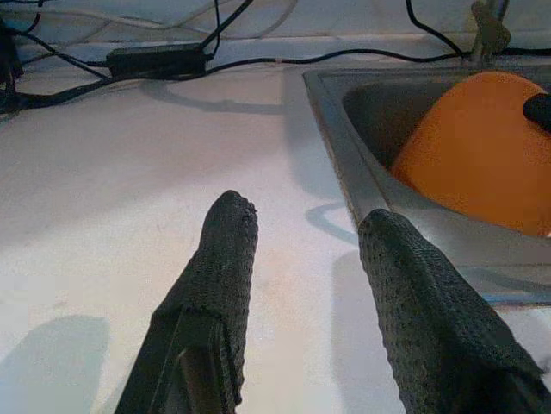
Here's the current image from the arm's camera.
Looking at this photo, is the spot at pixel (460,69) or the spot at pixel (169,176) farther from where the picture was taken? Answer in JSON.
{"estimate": "spot at pixel (460,69)"}
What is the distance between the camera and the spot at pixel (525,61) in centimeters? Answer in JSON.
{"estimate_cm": 51.0}
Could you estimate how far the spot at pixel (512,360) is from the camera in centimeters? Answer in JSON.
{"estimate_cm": 5.4}
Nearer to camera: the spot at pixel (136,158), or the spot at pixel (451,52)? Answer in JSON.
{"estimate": "spot at pixel (136,158)"}
